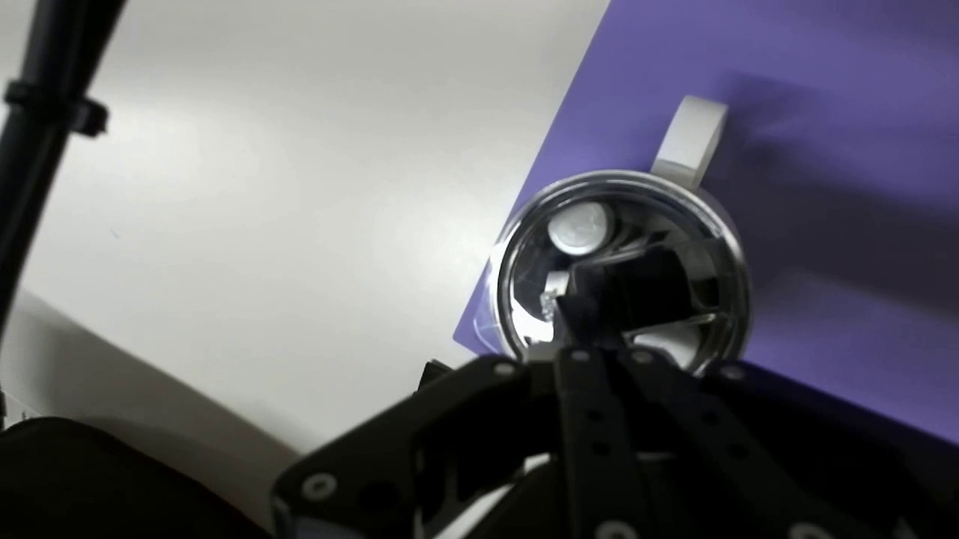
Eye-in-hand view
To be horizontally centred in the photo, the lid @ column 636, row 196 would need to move left.
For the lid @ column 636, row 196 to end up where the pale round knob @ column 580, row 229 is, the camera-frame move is 16 millimeters to the left, 10 millimeters down and 10 millimeters forward.
